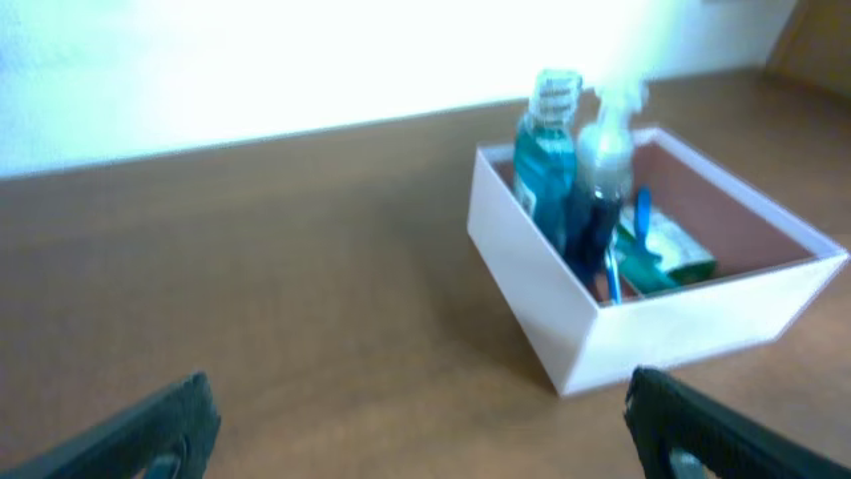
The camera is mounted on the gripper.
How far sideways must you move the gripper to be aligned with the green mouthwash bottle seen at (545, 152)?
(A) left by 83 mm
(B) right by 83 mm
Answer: B
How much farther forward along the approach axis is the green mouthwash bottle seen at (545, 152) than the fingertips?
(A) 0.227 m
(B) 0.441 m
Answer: A
